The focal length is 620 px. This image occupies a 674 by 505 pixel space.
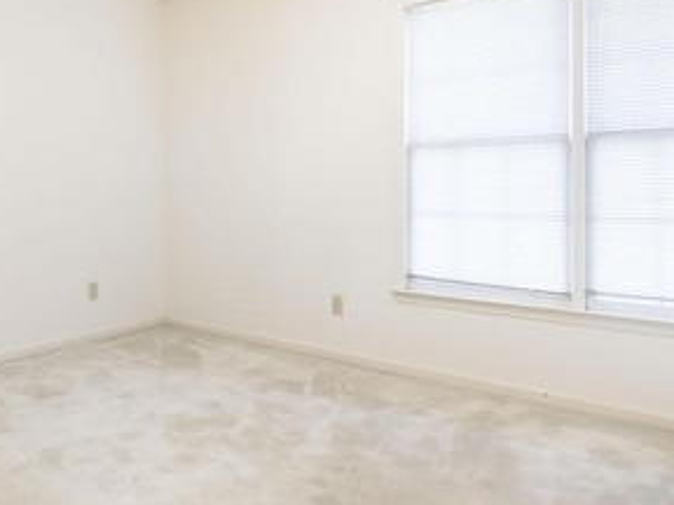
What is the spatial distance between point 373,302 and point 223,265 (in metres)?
1.18

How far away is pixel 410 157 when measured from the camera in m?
3.75

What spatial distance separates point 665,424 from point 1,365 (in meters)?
3.40

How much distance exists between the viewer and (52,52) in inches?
145

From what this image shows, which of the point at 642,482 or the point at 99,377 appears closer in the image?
the point at 642,482

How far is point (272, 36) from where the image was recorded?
4.05 metres

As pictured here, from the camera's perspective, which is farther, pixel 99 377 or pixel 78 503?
pixel 99 377

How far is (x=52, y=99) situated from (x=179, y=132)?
1.07 m

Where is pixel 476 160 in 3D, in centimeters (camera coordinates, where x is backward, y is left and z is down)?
(-358, -72, -53)

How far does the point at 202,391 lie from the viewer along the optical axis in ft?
10.7

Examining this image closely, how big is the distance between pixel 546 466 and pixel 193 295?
2722mm

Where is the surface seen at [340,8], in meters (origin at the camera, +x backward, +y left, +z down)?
(-3.79, 0.00, -1.54)

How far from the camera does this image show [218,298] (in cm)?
448

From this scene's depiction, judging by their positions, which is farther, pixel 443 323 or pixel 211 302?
pixel 211 302

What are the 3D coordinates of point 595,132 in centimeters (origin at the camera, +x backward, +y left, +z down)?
(-325, -120, -61)

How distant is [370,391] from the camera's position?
3.46m

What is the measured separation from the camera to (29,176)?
3631 millimetres

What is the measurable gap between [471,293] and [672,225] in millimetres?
974

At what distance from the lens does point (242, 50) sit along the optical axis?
13.7 ft

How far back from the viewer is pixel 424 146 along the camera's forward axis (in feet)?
12.1

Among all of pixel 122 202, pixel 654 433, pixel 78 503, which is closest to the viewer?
pixel 78 503

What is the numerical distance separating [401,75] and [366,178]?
2.10 feet

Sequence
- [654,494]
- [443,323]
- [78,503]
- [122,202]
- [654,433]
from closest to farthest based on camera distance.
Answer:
[78,503] < [654,494] < [654,433] < [443,323] < [122,202]
